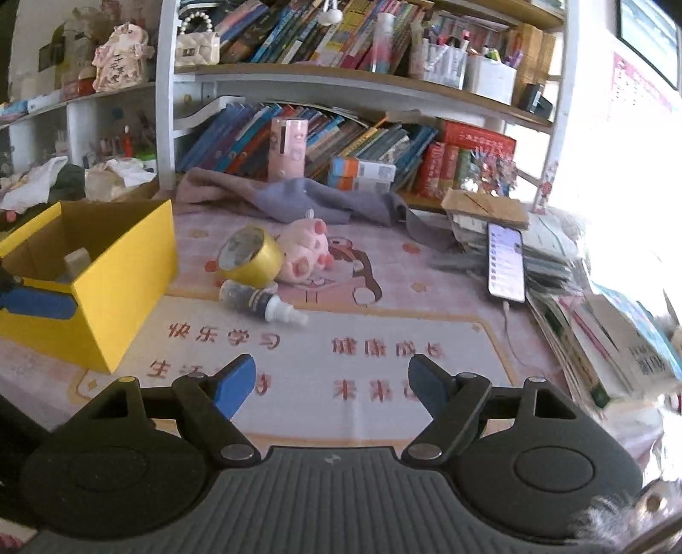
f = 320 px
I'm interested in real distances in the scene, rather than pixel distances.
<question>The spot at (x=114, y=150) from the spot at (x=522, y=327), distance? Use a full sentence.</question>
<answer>The segment joining the spot at (x=114, y=150) and the spot at (x=522, y=327) has a length of 115.2 cm.</answer>
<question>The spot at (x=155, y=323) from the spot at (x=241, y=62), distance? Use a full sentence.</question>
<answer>The segment joining the spot at (x=155, y=323) and the spot at (x=241, y=62) has a length of 63.5 cm.</answer>
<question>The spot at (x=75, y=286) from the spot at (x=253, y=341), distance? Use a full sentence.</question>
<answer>The segment joining the spot at (x=75, y=286) and the spot at (x=253, y=341) has a length of 20.4 cm.</answer>
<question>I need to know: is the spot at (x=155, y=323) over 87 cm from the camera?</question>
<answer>no</answer>
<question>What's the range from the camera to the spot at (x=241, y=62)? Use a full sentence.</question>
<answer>From the lens, the spot at (x=241, y=62) is about 60.7 cm away.</answer>
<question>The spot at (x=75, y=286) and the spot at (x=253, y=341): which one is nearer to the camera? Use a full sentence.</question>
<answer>Looking at the spot at (x=75, y=286) and the spot at (x=253, y=341), the camera sits closer to the spot at (x=75, y=286).</answer>
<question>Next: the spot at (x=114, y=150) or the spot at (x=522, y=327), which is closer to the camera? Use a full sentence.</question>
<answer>Comparing the spot at (x=114, y=150) with the spot at (x=522, y=327), the nearer to the camera is the spot at (x=522, y=327).</answer>
